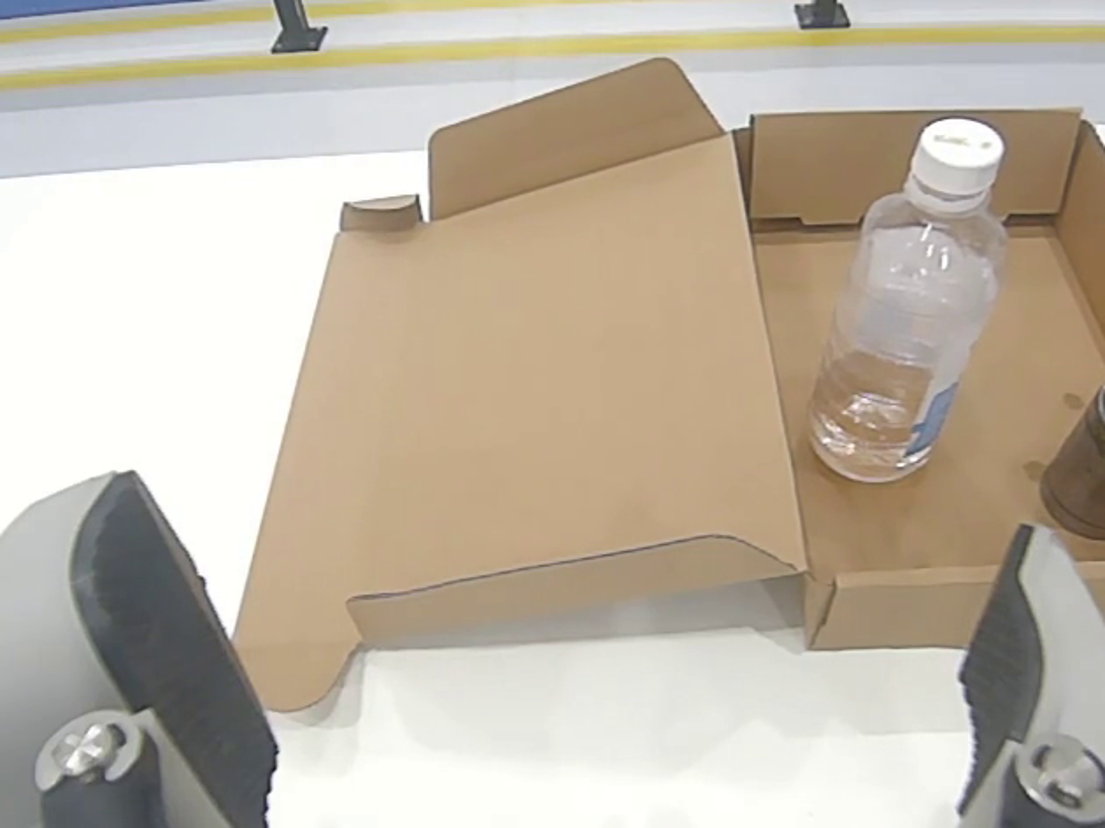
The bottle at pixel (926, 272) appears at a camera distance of 32.5 cm.
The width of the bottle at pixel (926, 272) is 5.7 cm.
